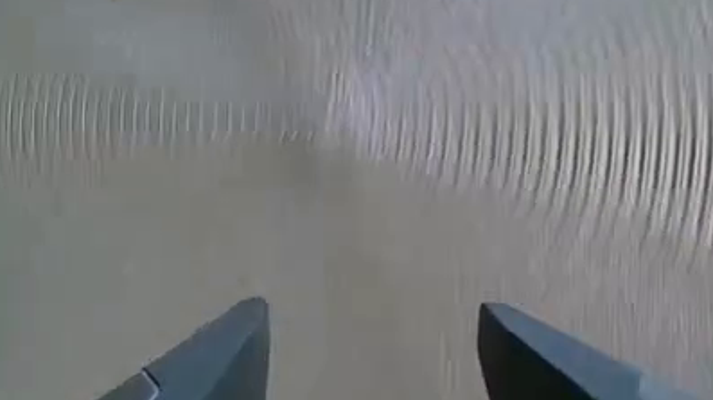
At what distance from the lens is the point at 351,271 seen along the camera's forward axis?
0.210 m

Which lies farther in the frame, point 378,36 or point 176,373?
point 378,36

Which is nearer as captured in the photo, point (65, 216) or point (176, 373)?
point (176, 373)

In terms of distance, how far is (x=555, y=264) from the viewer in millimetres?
202

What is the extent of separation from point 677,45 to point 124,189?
0.205m

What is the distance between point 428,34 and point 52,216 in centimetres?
15.9

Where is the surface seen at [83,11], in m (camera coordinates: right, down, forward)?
(-0.109, -0.075, 0.227)

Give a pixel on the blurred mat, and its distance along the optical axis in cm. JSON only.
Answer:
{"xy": [431, 135], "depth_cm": 21.0}

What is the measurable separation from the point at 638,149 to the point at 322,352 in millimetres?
130

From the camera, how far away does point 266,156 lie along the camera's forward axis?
216 millimetres

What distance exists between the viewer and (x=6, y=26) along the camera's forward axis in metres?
0.231

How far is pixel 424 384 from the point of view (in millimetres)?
205

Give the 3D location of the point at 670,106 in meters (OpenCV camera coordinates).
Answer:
(0.106, -0.031, 0.203)

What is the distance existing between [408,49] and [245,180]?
7.6 centimetres

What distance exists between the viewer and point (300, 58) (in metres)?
0.217

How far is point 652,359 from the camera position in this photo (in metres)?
0.197

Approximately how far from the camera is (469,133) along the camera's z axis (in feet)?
0.685
